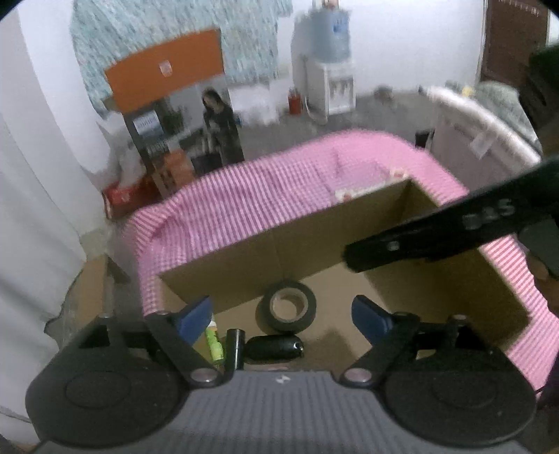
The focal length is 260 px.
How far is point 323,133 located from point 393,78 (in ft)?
3.360

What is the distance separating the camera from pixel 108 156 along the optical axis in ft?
4.339

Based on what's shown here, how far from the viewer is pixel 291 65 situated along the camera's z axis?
5.070ft

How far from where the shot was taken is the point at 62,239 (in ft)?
3.028

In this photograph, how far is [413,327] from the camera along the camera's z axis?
0.081 metres

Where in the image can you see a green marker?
[213, 343]

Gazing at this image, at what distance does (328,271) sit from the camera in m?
0.355

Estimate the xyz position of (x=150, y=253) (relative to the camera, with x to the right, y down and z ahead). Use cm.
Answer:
(-22.2, 2.9, 39.9)

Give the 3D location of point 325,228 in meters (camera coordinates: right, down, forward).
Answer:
(0.048, -0.009, 0.298)

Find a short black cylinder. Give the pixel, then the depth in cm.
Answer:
(234,352), 27.5 cm

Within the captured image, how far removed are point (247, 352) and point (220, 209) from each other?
0.257m

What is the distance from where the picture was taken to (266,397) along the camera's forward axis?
0.052m

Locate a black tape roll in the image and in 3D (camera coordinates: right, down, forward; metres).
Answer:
(287, 307), at (0.004, 0.090, 0.321)

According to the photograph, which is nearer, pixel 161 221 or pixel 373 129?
pixel 161 221

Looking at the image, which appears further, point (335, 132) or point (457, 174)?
point (335, 132)

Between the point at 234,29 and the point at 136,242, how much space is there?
1.531 meters

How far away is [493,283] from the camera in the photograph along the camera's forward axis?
0.678ft

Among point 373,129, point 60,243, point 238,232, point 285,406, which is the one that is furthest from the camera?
point 373,129

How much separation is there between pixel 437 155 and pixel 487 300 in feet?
2.302

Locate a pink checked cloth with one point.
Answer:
(245, 195)

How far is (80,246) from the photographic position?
3.526ft

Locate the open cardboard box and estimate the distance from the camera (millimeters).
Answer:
(251, 259), 283 millimeters
